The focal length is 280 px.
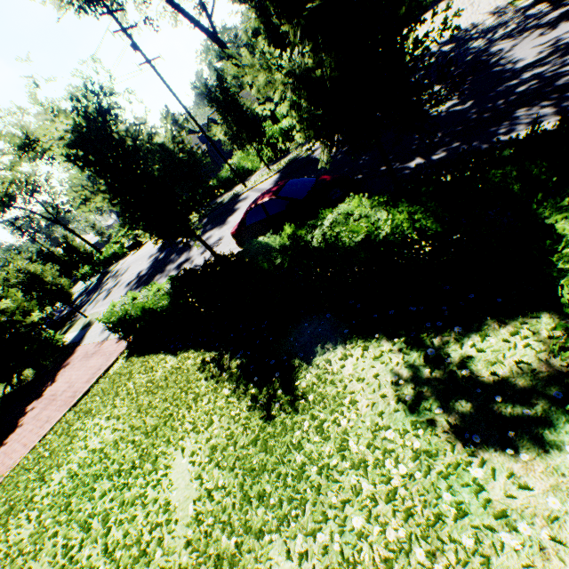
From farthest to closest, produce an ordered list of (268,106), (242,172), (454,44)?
(242,172)
(454,44)
(268,106)

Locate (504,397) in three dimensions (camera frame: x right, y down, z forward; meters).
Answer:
(2.43, 1.25, 3.14)

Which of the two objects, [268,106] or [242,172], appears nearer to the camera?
[268,106]

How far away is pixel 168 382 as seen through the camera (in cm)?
782

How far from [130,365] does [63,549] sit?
6.06m

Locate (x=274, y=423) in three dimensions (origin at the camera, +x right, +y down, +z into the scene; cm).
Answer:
(-16, 224, 459)

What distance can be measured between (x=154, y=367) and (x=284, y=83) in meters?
8.63

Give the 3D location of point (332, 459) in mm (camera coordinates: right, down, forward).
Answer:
(616, 2220, 3615)

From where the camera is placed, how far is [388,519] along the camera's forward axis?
112 inches

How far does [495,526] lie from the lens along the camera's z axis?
243cm

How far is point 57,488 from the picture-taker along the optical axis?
22.4ft

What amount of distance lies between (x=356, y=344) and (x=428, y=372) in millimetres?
1313

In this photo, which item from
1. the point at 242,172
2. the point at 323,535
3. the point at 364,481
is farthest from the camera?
the point at 242,172

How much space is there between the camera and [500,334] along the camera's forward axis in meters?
3.70

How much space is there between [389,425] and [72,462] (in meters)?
8.14

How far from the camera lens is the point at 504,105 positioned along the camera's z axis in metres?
7.90

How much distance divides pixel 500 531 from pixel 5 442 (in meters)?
17.1

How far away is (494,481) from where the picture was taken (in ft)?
8.72

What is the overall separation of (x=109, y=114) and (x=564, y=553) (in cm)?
1176

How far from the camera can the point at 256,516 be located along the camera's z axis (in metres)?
3.62

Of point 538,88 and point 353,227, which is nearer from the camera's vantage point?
point 353,227

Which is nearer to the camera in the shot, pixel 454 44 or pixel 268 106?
pixel 268 106

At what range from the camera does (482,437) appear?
2971 mm
